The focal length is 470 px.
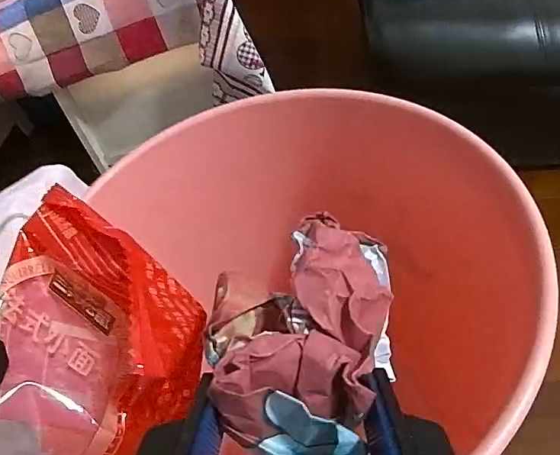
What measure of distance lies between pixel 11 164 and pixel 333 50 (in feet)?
3.752

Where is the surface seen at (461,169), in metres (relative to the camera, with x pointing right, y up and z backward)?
(0.084, 0.028, -0.207)

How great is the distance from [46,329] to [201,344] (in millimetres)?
57

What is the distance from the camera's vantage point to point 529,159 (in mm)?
797

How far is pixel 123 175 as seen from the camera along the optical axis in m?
0.243

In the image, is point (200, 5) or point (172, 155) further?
point (200, 5)

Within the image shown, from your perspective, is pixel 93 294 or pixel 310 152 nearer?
pixel 93 294

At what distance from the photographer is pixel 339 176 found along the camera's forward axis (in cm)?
27.8

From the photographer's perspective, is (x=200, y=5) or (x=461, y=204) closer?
(x=461, y=204)

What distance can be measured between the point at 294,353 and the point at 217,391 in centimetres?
2.0

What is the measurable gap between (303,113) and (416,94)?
1.709 ft

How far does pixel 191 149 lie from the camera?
0.261 metres

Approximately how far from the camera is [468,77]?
66.2 centimetres

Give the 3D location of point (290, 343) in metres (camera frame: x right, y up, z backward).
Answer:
(0.002, -0.026, -0.105)

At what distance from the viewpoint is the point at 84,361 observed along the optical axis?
0.478ft

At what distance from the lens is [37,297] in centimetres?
14.6

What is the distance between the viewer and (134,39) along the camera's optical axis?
29.19 inches
